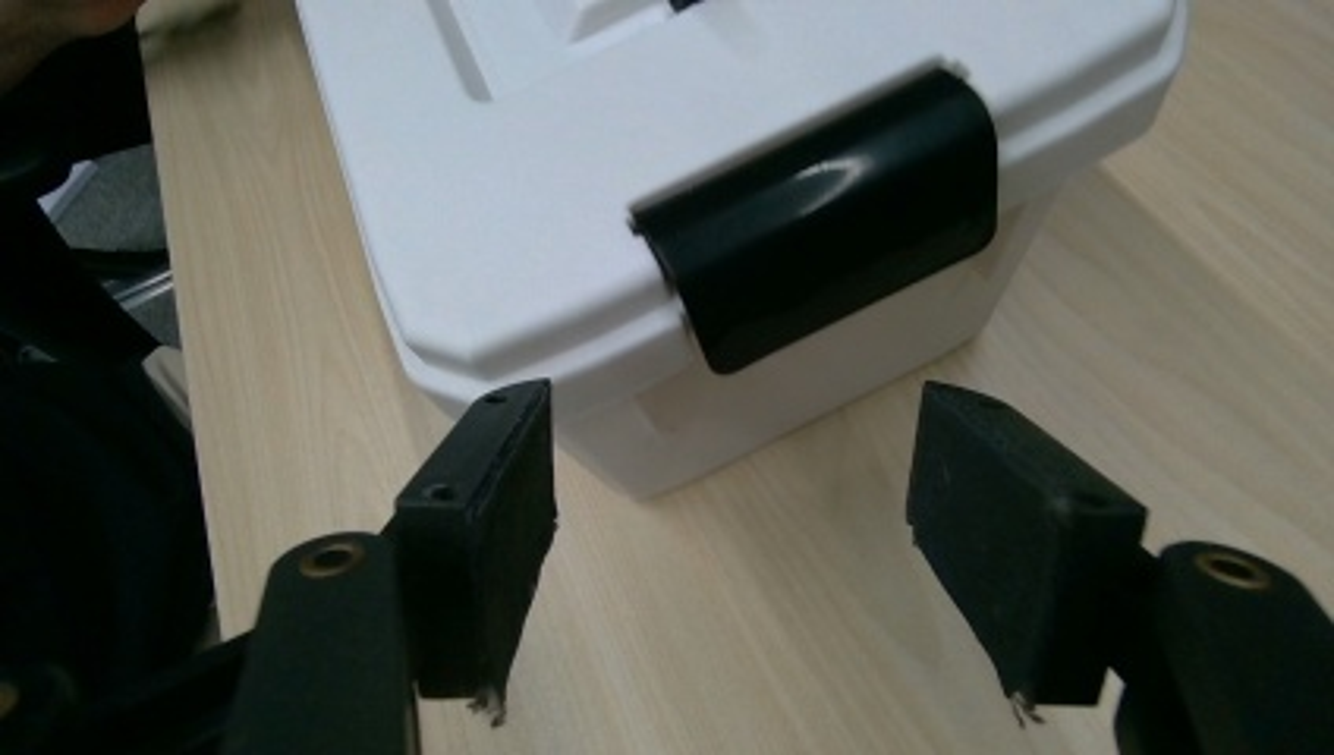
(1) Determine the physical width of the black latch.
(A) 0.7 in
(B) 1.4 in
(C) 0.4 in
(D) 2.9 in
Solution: B
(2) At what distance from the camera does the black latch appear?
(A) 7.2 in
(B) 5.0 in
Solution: B
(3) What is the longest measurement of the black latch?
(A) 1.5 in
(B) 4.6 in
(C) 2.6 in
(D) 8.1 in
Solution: C
